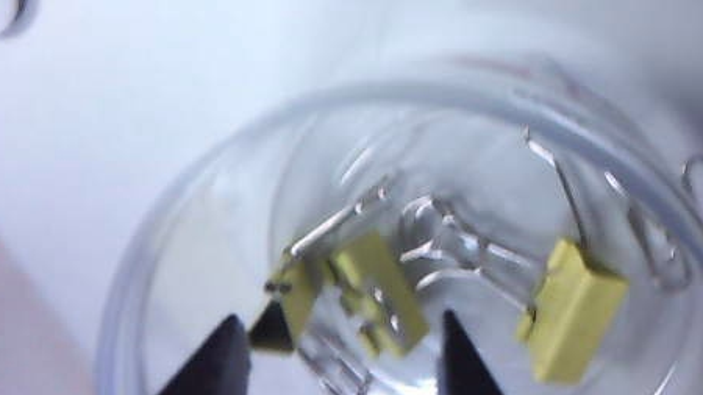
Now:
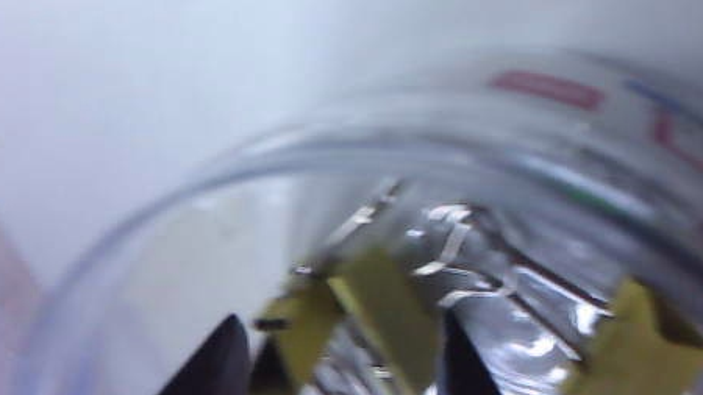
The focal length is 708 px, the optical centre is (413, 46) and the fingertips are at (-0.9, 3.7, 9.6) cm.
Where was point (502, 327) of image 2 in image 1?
[471, 295]
